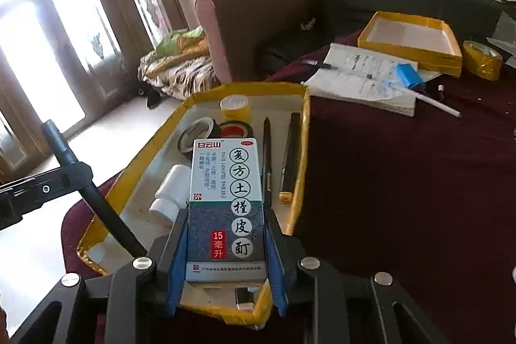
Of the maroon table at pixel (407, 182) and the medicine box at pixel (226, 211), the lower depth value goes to the medicine box.
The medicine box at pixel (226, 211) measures 36 mm across.
